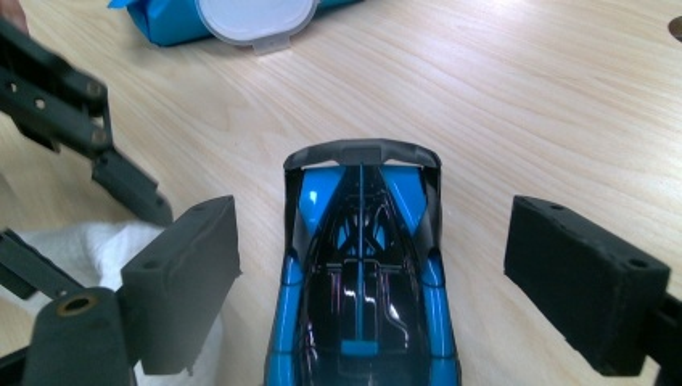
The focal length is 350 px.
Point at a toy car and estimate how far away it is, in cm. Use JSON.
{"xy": [362, 327], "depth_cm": 10.9}
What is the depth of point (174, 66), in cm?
26.0
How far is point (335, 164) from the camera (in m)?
0.153
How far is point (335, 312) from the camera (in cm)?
11.3
